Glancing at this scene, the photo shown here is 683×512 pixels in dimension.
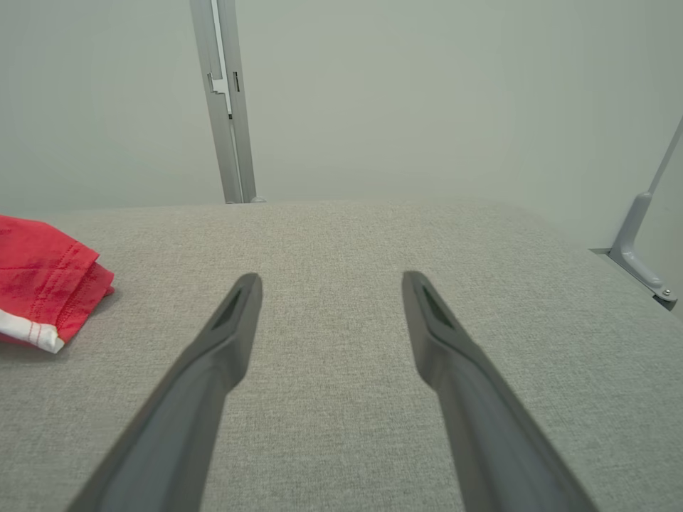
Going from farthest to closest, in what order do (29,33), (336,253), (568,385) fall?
(29,33) → (336,253) → (568,385)

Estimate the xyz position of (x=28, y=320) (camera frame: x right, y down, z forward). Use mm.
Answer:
(-207, 43, 213)

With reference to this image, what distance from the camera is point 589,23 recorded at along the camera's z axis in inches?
25.18

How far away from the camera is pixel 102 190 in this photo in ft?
2.29

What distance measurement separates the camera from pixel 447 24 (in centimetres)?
61.5

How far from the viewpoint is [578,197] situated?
85.2 cm

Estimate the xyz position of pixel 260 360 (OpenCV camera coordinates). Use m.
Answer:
(-0.055, 0.070, 0.233)

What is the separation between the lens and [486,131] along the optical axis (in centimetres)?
73.2

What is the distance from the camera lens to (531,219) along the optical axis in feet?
1.47

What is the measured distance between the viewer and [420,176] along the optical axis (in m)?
0.77

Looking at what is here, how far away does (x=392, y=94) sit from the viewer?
2.208 ft

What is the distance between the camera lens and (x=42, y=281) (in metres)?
0.22

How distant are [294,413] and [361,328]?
8.3 centimetres

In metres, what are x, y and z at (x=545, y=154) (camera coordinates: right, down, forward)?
(0.439, -0.219, 0.777)

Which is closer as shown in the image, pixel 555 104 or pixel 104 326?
pixel 104 326

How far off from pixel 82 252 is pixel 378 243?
26.0 cm

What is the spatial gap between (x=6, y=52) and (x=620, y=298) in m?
0.94

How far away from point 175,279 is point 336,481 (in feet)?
0.69

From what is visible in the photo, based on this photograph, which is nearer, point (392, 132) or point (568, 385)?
point (568, 385)

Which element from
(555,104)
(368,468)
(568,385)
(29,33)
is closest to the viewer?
(368,468)

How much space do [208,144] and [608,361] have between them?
0.69 meters

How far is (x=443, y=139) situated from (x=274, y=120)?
0.35 metres

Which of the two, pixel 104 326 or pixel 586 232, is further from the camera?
pixel 586 232
